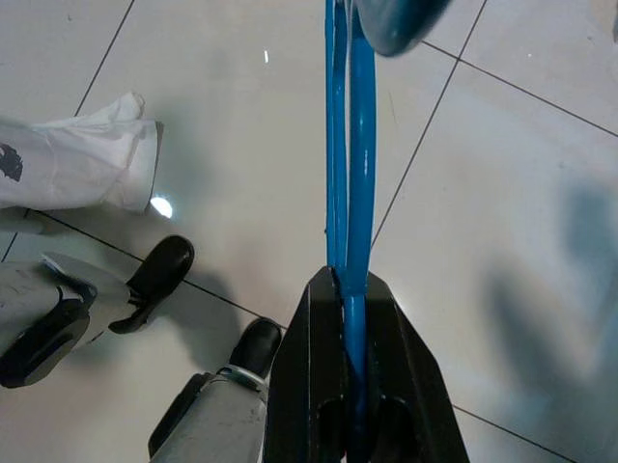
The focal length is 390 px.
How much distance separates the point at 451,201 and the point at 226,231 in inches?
15.92

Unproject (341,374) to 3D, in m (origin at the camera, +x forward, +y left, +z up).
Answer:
(0.068, -0.006, -0.026)

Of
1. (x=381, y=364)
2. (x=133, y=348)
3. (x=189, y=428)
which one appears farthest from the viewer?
(x=133, y=348)

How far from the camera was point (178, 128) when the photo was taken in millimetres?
690

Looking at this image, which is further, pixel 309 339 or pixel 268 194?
pixel 268 194

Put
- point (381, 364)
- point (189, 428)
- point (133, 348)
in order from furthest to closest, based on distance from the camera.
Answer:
point (133, 348) > point (189, 428) > point (381, 364)

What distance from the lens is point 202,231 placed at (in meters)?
0.66

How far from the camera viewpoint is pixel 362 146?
2.70 inches

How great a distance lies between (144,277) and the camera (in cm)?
61.8

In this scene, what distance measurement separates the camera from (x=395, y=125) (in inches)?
27.78

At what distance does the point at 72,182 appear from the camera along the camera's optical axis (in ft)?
1.87

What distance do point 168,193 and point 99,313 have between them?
0.28 meters

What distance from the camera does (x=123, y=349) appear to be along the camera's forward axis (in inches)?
24.44

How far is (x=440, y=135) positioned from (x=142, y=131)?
0.53 m

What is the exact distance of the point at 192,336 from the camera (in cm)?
64.8

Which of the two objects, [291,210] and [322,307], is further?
[291,210]

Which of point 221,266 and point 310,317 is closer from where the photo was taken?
point 310,317

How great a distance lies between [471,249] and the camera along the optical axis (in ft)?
2.31

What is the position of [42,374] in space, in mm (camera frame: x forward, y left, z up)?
(345, 233, -133)

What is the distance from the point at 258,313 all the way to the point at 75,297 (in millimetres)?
337

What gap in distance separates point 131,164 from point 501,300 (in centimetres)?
70.0

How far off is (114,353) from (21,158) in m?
0.32

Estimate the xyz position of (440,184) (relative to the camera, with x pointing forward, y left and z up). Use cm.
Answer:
(70.4, -24.5, 7.3)
